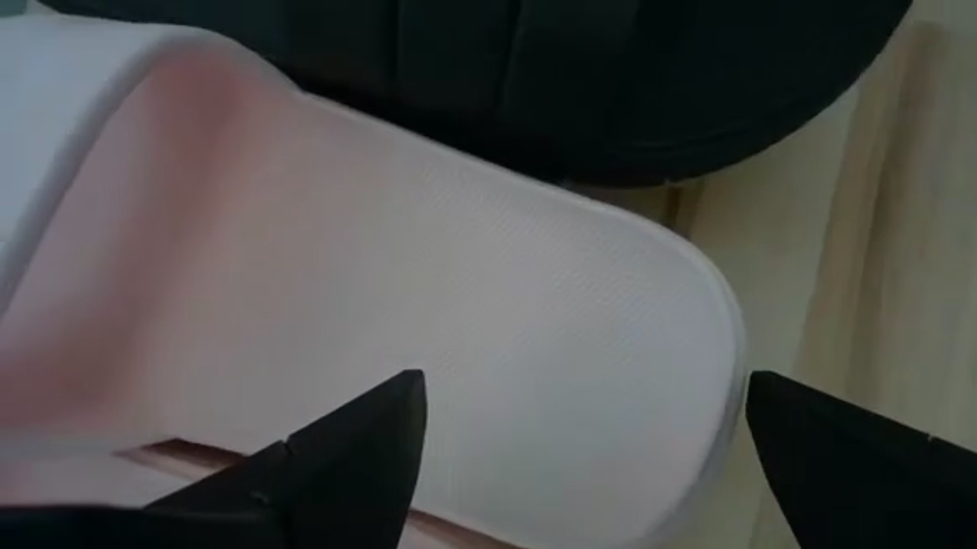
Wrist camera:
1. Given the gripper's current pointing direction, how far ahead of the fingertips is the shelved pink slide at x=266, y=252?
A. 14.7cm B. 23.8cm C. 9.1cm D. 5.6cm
D
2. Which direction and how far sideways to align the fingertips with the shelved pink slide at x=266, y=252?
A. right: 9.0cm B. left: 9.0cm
B
